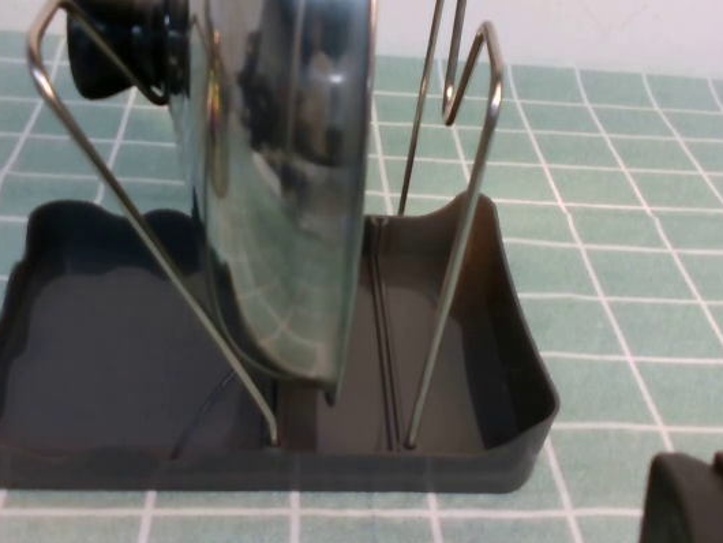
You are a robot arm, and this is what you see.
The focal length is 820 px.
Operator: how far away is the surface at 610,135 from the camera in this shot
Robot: around 552 millimetres
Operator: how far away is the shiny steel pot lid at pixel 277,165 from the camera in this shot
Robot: around 182 millimetres
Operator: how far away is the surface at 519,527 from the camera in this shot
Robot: around 305 millimetres
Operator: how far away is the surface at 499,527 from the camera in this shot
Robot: around 303 millimetres
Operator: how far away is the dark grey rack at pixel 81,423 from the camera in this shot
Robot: around 318 millimetres
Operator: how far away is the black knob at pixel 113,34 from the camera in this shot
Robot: around 252 millimetres
